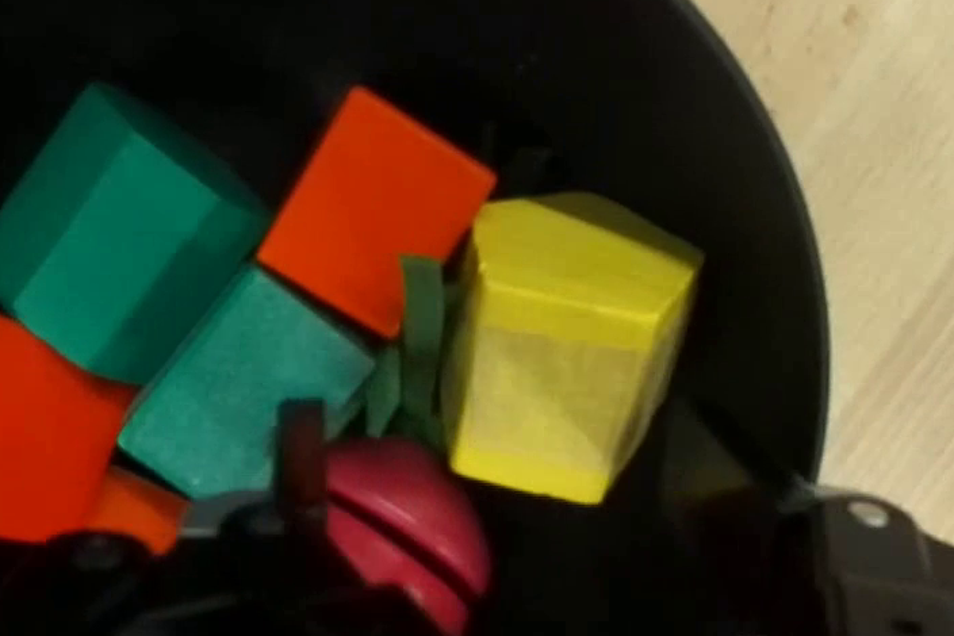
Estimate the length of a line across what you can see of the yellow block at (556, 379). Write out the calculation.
Physical span ≈ 5.1 cm
Edge pixels: (531, 492), (597, 198)
Span in pixels = √((597 − 531)² + (492 − 198)²) = 301 px
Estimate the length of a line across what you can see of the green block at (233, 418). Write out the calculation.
Physical span ≈ 3.9 cm
Edge pixels: (175, 489), (320, 312)
Span in pixels = √((320 − 175)² + (489 − 312)²) = 229 px
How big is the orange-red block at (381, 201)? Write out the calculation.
Physical span ≈ 3.3 cm
Edge pixels: (316, 302), (429, 128)
Span in pixels = √((429 − 316)² + (302 − 128)²) = 207 px
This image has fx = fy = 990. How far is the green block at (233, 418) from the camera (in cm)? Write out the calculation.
Distance = focal length × physical span / span in pixels = 990 × 3.9 / 229 = 16.9 cm
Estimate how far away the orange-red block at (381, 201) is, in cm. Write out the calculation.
Distance = focal length × physical span / span in pixels = 990 × 3.3 / 207 = 15.8 cm
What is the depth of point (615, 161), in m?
0.16
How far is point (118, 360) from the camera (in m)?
0.17
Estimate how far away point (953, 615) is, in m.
0.10
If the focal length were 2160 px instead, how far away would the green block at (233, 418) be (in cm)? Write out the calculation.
Distance = focal length × physical span / span in pixels = 2160 × 3.9 / 229 = 36.8 cm
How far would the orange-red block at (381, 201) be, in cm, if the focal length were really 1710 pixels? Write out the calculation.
Distance = focal length × physical span / span in pixels = 1710 × 3.3 / 207 = 27.3 cm
